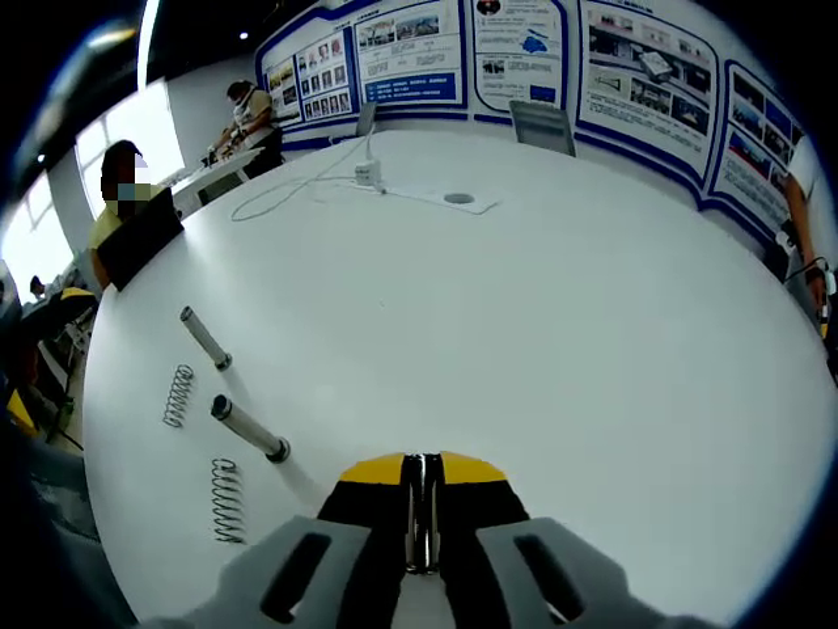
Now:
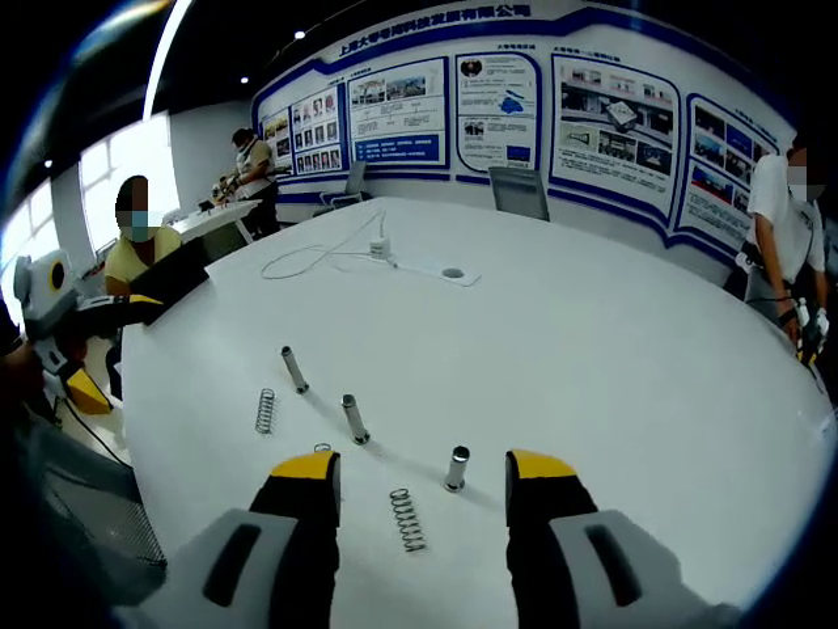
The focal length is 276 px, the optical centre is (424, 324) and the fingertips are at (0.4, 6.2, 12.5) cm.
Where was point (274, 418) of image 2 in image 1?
[187, 405]
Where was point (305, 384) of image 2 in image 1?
[226, 357]
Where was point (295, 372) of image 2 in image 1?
[206, 342]
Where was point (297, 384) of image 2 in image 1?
[215, 358]
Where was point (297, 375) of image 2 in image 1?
[211, 345]
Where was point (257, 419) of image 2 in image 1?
[167, 408]
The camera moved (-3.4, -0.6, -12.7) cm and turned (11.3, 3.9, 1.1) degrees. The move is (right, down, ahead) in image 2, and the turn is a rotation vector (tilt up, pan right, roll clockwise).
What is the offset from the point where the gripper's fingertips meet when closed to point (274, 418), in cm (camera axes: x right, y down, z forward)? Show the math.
In image 1: (187, 405)
Lens distortion: too large to triangulate
Depth by eye ~ 24.8 cm
Right of the camera ~ -15.8 cm
Down from the camera ~ 9.9 cm
Offset = (right, down, depth) - fingertips = (-15.8, 9.9, 24.8) - (0.4, 6.2, 12.5) = (-16.2, 3.7, 12.3) cm
Between the fingers? no
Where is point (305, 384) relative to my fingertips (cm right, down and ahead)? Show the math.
In image 1: (226, 357)
Lens distortion: too large to triangulate
Depth by eye ~ 28.3 cm
Right of the camera ~ -13.2 cm
Down from the camera ~ 6.8 cm
Offset = (right, down, depth) - fingertips = (-13.2, 6.8, 28.3) - (0.4, 6.2, 12.5) = (-13.6, 0.6, 15.8) cm
Between the fingers? no
